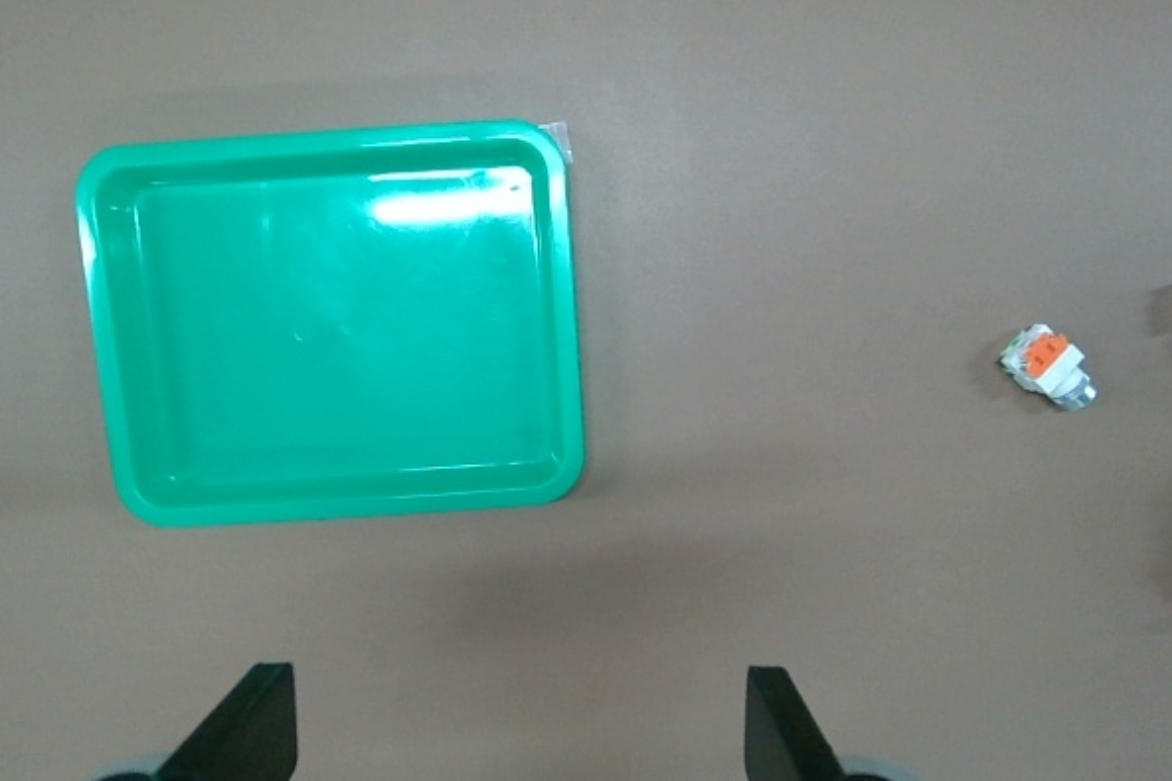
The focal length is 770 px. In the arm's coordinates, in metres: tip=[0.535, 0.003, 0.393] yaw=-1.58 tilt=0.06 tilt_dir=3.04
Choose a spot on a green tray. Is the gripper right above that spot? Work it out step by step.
Green tray: pixel (327, 317)
Where the gripper would land: (559, 405)
Gap right in the image ≈ -0.166 m
Gap up in the image ≈ 0.064 m
Image right, in the arm's axes = (cos(yaw), sin(yaw)) = (cos(-1.58), sin(-1.58)) = (-0.009, -1.000)
Image up, in the arm's axes = (-sin(yaw), cos(yaw)) = (1.000, -0.009)
Move = gap right × image right + gap up × image up = -0.166 × (-0.009, -1.000) + 0.064 × (1.000, -0.009) = (0.065, 0.165) m
Target = tip + move = (0.535, 0.003) + (0.065, 0.165) = (0.600, 0.168) m
Distance to move = √(0.065² + 0.165²) = 0.177 m
Lined up (within 0.02 m)? 0.177 ≥ 0.02, so no
